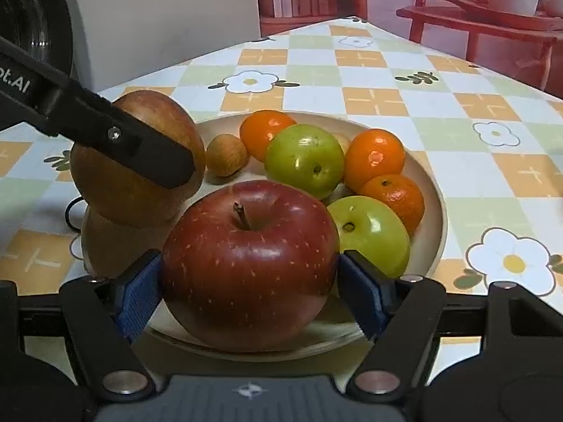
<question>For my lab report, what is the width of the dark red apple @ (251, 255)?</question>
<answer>5.2 cm.</answer>
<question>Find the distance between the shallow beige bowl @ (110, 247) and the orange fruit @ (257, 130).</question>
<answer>12.1 cm.</answer>
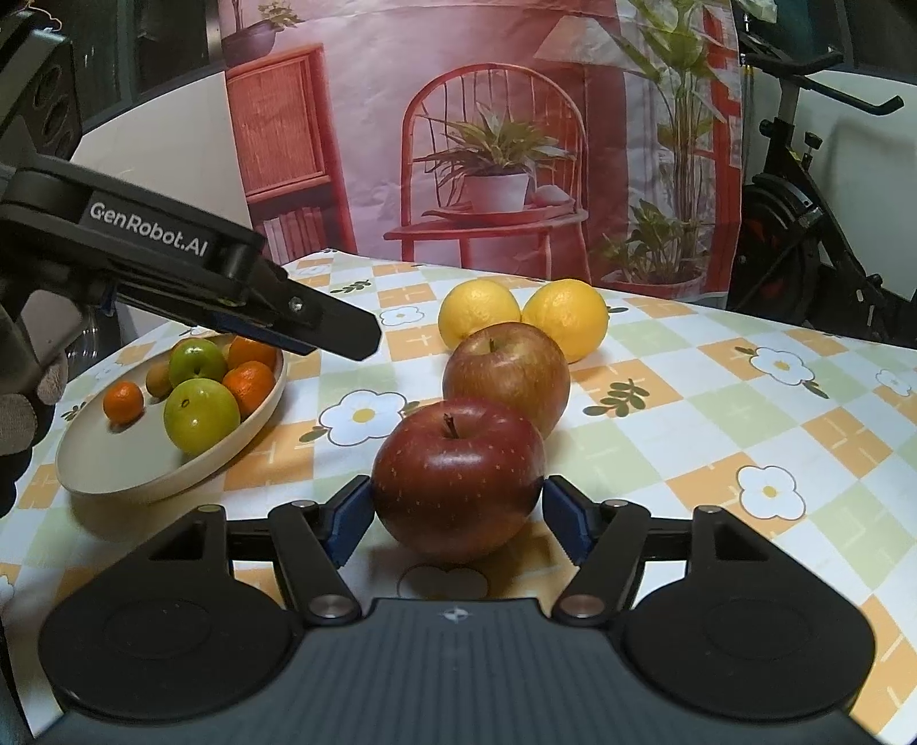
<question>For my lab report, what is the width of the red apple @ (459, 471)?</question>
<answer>4.9 cm.</answer>
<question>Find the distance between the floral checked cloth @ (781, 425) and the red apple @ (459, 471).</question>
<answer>21.2 cm.</answer>
